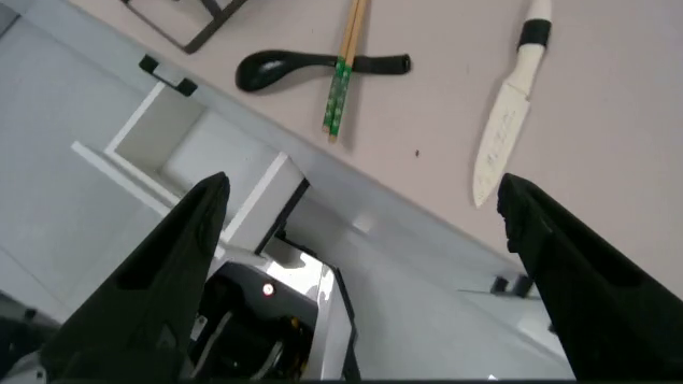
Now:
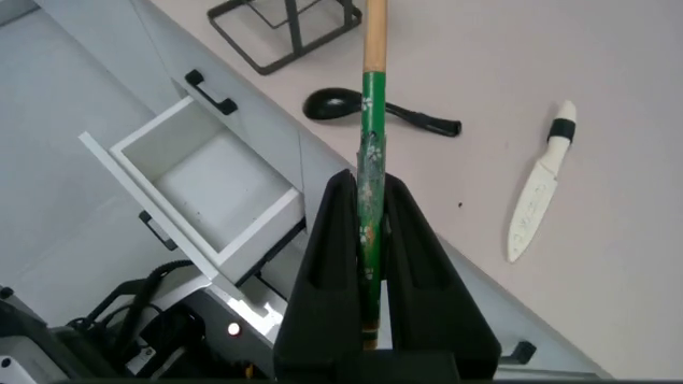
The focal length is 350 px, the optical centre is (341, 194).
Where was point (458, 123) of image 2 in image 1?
[406, 56]
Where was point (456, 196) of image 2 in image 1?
[414, 144]
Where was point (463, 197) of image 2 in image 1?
[421, 144]
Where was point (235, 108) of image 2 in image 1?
[194, 87]
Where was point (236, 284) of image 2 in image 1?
[255, 252]
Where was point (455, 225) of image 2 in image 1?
[414, 177]
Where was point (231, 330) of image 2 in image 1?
[266, 291]
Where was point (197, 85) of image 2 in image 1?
[153, 72]
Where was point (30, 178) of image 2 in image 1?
[66, 184]
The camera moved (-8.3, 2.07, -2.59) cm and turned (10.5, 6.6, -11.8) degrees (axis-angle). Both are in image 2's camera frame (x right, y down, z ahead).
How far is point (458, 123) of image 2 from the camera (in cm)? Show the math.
Same point in image 1: (406, 56)
Lens distortion: small
Corrected for the turn = (406, 56) rotated by (-10.5, -6.6, 11.8) degrees = (382, 138)
Parallax in x = 382 - 458 = -76 px
Pixels from centre = 382 - 341 = 41 px
Depth = (focal length * move right - pixels from centre * move ahead) / parallax = (350 * (-8.3) - 41 * (-2.59)) / (-76) = (-2905 - (-106.19)) / (-76) = -2798.81 / (-76) = 36.8 cm
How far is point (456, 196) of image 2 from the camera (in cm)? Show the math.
Same point in image 1: (414, 144)
Lens distortion: small
Corrected for the turn = (414, 144) rotated by (-10.5, -6.6, 11.8) degrees = (375, 220)
Parallax in x = 375 - 456 = -81 px
Pixels from centre = 375 - 341 = 34 px
Depth = (focal length * move right - pixels from centre * move ahead) / parallax = (350 * (-8.3) - 34 * (-2.59)) / (-81) = (-2905 - (-88.06)) / (-81) = -2816.94 / (-81) = 34.8 cm
